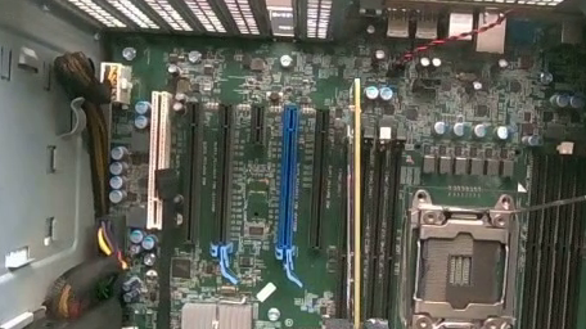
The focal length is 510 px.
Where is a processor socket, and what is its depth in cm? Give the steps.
Position in the image: (458, 271)
Edges: (401, 266), (515, 270)
Span in the image = √((515 - 401)² + (270 - 266)²) = 114 px
True span ≈ 7.8 cm
Depth = focal length × true span / span in the image = 510 × 7.8 / 114 = 34.9 cm
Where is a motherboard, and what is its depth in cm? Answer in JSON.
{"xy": [264, 156], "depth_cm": 33.0}
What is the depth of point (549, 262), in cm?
33.6
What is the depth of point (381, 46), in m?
0.328
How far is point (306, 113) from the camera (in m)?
0.330
